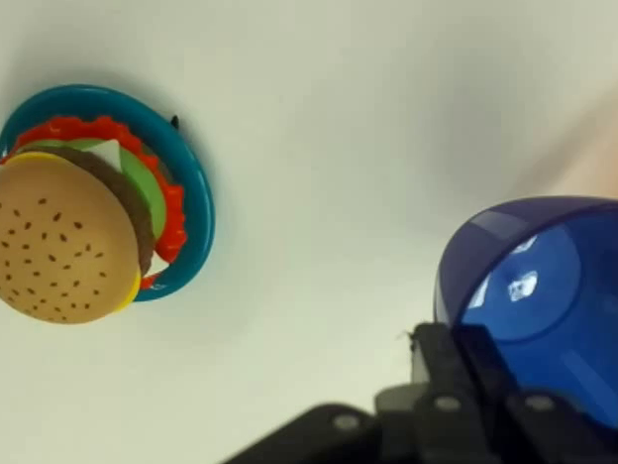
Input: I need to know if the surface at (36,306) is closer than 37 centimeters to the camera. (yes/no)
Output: yes
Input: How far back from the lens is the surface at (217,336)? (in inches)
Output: Estimated at 13.4 inches.
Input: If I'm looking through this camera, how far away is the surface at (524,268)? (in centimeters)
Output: About 23.0 centimeters from the camera.
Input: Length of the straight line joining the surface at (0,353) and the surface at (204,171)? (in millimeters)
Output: Close to 162 millimeters.
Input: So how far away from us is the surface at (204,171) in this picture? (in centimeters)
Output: About 30.5 centimeters from the camera.
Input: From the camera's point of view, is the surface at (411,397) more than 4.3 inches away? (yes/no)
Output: yes
